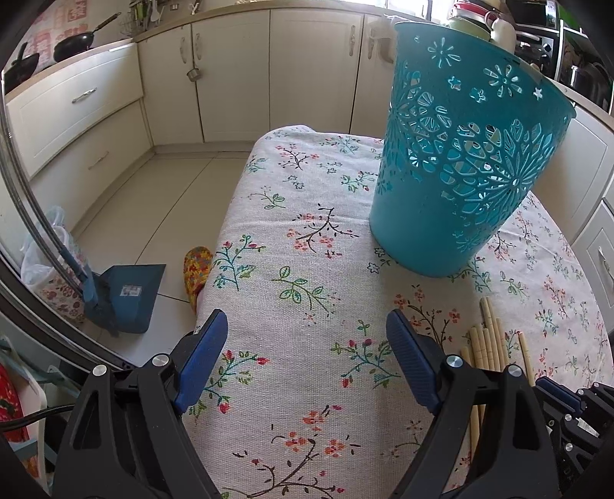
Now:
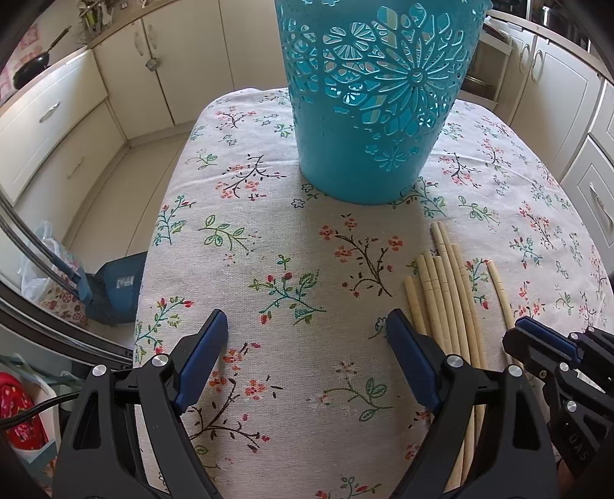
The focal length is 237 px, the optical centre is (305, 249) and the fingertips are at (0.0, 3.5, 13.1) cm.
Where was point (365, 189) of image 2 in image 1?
[436, 264]
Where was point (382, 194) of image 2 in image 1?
[446, 268]
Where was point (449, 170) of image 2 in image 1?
[492, 245]
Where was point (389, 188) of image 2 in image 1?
[453, 264]
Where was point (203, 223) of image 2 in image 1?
[276, 274]
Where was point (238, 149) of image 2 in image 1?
[306, 195]
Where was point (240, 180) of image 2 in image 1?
[313, 232]
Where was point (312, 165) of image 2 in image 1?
[391, 232]
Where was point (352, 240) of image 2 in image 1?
[422, 310]
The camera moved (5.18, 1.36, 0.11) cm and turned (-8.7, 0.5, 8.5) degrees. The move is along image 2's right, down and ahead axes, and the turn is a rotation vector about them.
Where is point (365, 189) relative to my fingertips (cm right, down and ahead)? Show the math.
Same point in image 1: (436, 264)
Lens distortion: too large to triangulate
Depth ≈ 14.8 cm
Right of the camera ≈ 3.9 cm
Down from the camera ≈ -3.9 cm
From the fingertips = (right, down, depth) - fingertips = (3.9, -3.9, 14.8) - (0.0, 3.5, 13.1) = (3.9, -7.4, 1.7) cm
Between the fingers? no
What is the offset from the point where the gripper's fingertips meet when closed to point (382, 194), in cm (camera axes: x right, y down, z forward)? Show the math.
Same point in image 1: (446, 268)
Lens distortion: too large to triangulate
Depth ≈ 15.2 cm
Right of the camera ≈ 5.2 cm
Down from the camera ≈ -3.8 cm
From the fingertips = (right, down, depth) - fingertips = (5.2, -3.8, 15.2) - (0.0, 3.5, 13.1) = (5.2, -7.3, 2.1) cm
Between the fingers? no
